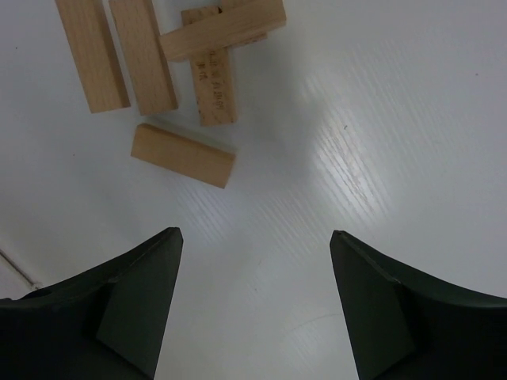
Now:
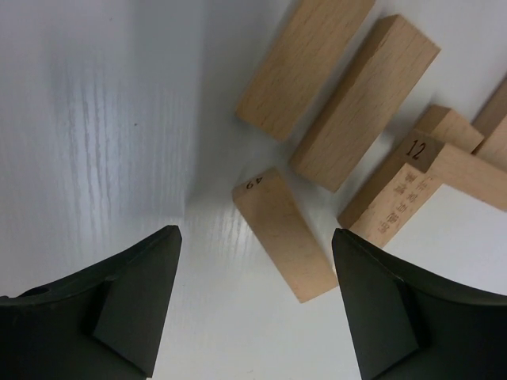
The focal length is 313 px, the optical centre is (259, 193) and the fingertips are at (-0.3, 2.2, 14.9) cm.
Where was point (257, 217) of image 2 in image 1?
[147, 154]
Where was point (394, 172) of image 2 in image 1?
[191, 71]
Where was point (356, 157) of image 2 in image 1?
[162, 82]
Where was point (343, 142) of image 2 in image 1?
[148, 80]
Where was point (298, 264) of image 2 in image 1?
[194, 163]
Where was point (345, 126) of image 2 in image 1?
[141, 72]
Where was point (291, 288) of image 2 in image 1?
[204, 181]
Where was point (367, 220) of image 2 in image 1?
[204, 108]
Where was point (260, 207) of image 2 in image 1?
[144, 147]
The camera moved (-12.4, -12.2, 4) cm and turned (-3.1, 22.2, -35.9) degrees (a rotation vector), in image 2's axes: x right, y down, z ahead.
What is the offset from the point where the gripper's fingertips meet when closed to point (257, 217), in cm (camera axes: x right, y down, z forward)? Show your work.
Match in image 1: (147, 154)
Lens distortion: small
Without the rotation = (147, 154) rotated by (3.1, -22.2, 35.9) degrees = (53, 11)
Shift in y = 11 - 217 = -206 px
Pixels from centre = 11 - 193 = -182 px
Depth = (focal length * move down - pixels from centre * move ahead) / shift = (313 * (-12.2) - (-182) * 4) / (-206) = (-3818.6 - (-728)) / (-206) = -3090.6 / (-206) = 15.0 cm
Right of the camera = (x - centre x) * depth / focal length = (257 - 259) * 15.0 / 313 = -0.1 cm
Down from the camera = (y - centre y) * depth / focal length = (217 - 193) * 15.0 / 313 = 1.2 cm
Offset = (right, down, depth) - fingertips = (-0.1, 1.2, 15.0) - (-0.3, 2.2, 14.9) = (0.2, -1.0, 0.1) cm
If I closed now, would that point be between the fingertips? maybe
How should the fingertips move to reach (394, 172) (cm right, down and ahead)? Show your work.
Match in image 1: (191, 71)
Lens distortion: small
Without the rotation = (191, 71) rotated by (3.1, -22.2, 35.9) degrees = (162, -23)
Shift in x = 162 - 394 = -232 px
Pixels from centre = 162 - 259 = -97 px
Depth = (focal length * move right - pixels from centre * move ahead) / shift = (313 * (-12.4) - (-97) * 4) / (-232) = (-3881.2 - (-388)) / (-232) = -3493.2 / (-232) = 15.1 cm
Right of the camera = (x - centre x) * depth / focal length = (394 - 259) * 15.1 / 313 = 6.5 cm
Down from the camera = (y - centre y) * depth / focal length = (172 - 193) * 15.1 / 313 = -1.0 cm
Offset = (right, down, depth) - fingertips = (6.5, -1.0, 15.1) - (-0.3, 2.2, 14.9) = (6.8, -3.2, 0.2) cm
If I closed now, would that point be between the fingertips? no
